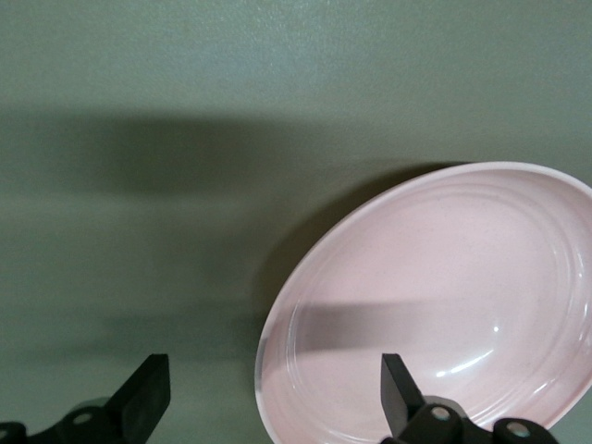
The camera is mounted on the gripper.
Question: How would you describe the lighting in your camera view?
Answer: Dim, with soft shadows

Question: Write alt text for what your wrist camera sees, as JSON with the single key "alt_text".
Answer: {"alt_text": "A shiny pale pink dish on a plain grey-green surface, with two black gripper fingers at the bottom edge."}

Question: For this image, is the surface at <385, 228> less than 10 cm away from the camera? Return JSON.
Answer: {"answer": false}

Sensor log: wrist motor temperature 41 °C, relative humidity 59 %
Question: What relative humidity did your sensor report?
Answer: The relative humidity reading was 59 %.

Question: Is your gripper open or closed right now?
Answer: It's open.

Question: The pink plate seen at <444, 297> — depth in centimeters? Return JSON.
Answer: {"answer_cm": 18.8}

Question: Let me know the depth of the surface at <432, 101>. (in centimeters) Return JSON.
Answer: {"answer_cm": 15.0}

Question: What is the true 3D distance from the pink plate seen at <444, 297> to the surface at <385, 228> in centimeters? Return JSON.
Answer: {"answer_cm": 5.7}

